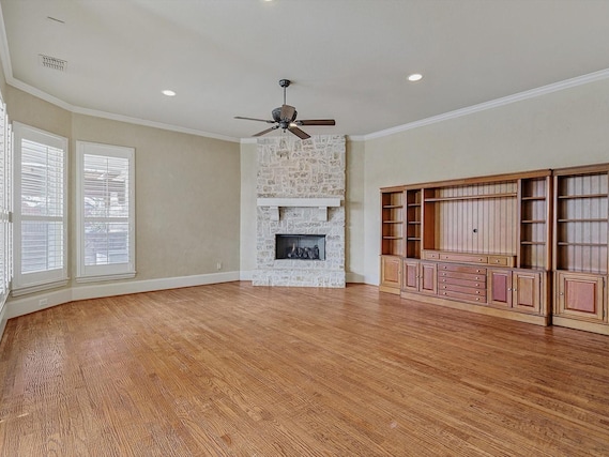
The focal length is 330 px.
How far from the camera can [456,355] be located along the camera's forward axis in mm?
3355

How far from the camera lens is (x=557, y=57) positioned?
3879 millimetres

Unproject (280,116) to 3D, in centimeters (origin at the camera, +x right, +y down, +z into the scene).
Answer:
(-31, -147, 431)

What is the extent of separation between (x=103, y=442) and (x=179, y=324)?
2386mm

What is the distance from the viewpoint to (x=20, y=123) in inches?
178

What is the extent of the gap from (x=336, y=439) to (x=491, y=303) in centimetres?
388

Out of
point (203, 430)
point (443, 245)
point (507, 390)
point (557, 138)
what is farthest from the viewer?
point (443, 245)

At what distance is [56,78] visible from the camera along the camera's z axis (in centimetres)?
441

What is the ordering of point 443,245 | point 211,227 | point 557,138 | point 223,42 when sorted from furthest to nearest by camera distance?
1. point 211,227
2. point 443,245
3. point 557,138
4. point 223,42

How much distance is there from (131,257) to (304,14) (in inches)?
201

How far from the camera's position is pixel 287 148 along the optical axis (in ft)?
24.0

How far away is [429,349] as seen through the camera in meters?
3.52

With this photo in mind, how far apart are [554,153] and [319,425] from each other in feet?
16.0

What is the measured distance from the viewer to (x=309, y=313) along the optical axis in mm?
4925

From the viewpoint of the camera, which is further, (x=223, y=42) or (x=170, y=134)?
(x=170, y=134)

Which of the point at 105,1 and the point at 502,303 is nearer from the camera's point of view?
the point at 105,1

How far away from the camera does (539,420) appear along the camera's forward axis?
7.44ft

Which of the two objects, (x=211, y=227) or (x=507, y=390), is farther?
(x=211, y=227)

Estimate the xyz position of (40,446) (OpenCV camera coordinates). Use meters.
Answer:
(-1.57, 1.30, 1.92)

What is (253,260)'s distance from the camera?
7679 millimetres

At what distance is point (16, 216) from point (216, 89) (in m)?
3.30

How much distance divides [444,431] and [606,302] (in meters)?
3.34

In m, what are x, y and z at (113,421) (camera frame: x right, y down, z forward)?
(-1.28, 1.29, 2.19)
